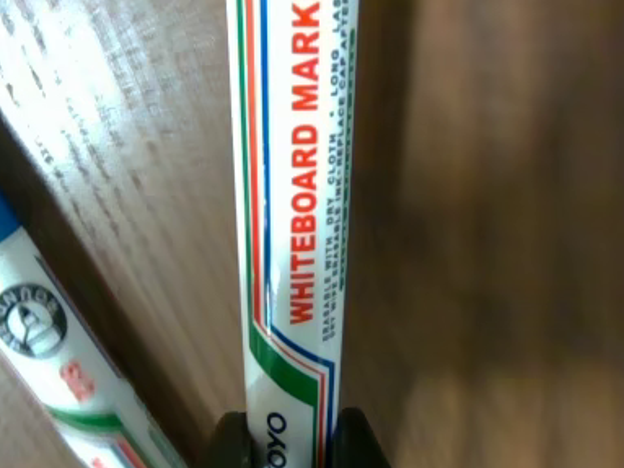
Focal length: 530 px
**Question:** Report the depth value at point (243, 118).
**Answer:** I'd estimate 0.061 m.

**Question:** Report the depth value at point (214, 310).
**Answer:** I'd estimate 0.101 m.

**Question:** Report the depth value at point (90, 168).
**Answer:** I'd estimate 0.089 m.

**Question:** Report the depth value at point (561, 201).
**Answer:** I'd estimate 0.095 m.

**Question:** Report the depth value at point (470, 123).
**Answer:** I'd estimate 0.089 m.

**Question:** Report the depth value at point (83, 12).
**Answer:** I'd estimate 0.080 m.

